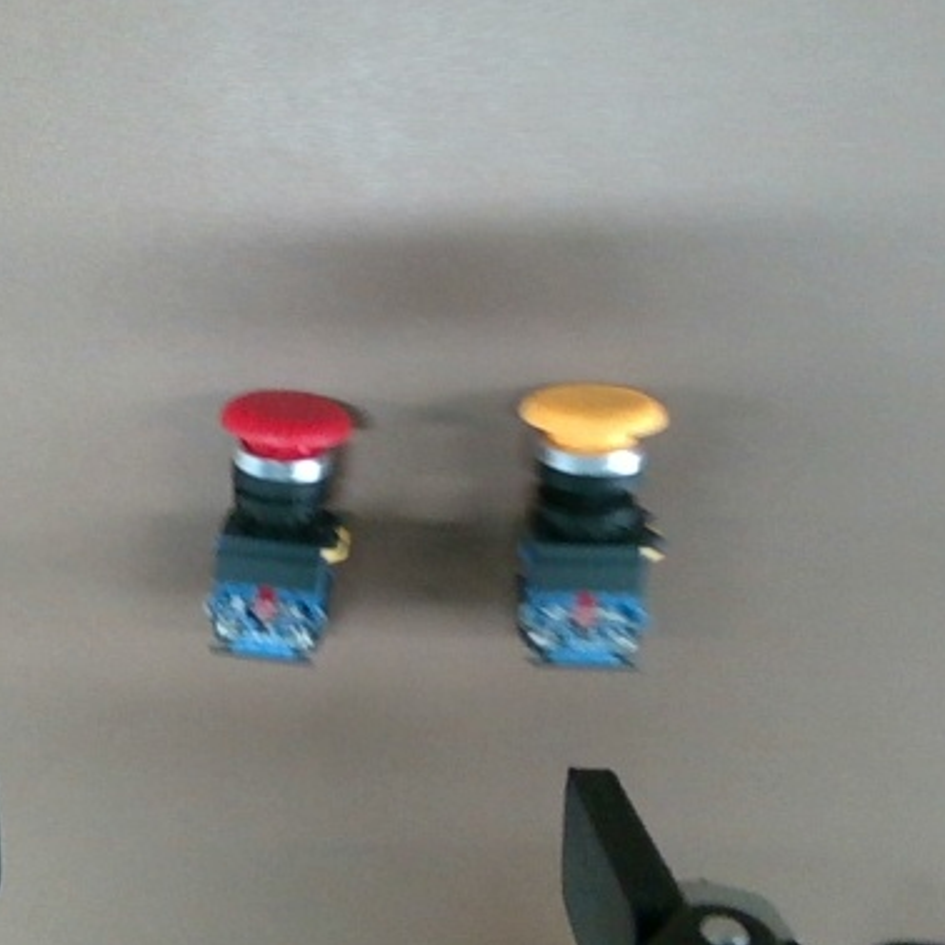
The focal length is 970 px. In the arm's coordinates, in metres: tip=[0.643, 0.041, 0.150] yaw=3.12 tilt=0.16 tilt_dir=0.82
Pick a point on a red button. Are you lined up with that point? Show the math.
Red button: at (288, 513)
Spot straight below the gripper: (365, 516)
Offset right in the image ≈ -0.021 m
Offset up in the image ≈ 0.009 m
Image right, in the arm's axes = (cos(yaw), sin(yaw)) = (cos(3.12), sin(3.12)) = (-1.000, 0.022)
Image up, in the arm's axes = (-sin(yaw), cos(yaw)) = (-0.022, -1.000)
Move = offset right × image right + offset up × image up = -0.021 × (-1.000, 0.022) + 0.009 × (-0.022, -1.000) = (0.021, -0.009) m
Target = tip + move = (0.643, 0.041) + (0.021, -0.009) = (0.664, 0.032) m
Distance to move = √(0.021² + (-0.009)²) = 0.023 m
Lined up (within 0.02 m)? 0.023 ≥ 0.02, so no
